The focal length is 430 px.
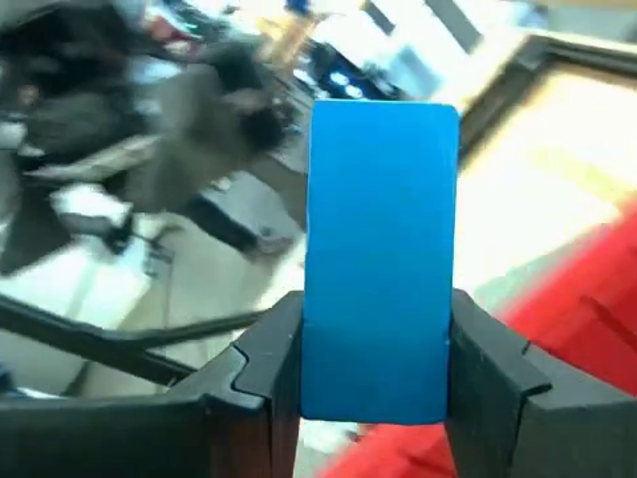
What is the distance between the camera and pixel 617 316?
0.234 m

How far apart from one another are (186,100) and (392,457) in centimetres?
22.9

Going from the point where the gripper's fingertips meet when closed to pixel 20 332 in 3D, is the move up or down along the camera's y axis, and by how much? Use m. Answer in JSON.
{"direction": "down", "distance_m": 0.107}

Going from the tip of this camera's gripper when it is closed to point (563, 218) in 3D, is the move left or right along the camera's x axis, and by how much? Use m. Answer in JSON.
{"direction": "right", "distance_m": 0.251}

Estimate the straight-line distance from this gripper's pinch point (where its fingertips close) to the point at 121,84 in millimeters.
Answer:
185

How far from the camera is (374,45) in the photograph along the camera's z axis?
269.7cm

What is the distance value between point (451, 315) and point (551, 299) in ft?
0.551

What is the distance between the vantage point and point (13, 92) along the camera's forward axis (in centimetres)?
22.2

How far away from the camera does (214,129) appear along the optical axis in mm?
206

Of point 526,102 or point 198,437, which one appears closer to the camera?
point 198,437

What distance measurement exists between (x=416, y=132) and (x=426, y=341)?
41mm

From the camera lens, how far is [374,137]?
83mm

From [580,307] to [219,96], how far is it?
0.216 meters

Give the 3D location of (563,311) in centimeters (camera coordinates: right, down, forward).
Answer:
(13.2, 3.9, 22.7)

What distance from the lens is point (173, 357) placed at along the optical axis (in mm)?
718

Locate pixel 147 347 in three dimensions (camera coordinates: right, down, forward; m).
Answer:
(-0.258, 0.164, 0.664)

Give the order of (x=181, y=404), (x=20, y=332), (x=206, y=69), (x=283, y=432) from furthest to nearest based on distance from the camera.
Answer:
(x=20, y=332)
(x=206, y=69)
(x=283, y=432)
(x=181, y=404)

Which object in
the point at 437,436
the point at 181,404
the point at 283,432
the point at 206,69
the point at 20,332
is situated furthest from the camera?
the point at 20,332

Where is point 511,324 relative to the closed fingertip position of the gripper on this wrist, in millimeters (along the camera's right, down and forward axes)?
(89, 27, 118)

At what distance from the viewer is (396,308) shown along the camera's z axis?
85mm

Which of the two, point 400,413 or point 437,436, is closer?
point 400,413

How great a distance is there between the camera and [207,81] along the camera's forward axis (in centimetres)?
19.9

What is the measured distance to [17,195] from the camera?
8.31 inches

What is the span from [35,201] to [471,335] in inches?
8.87

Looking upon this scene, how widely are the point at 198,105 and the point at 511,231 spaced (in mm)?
421

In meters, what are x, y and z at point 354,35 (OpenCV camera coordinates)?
(0.226, -1.252, 2.647)
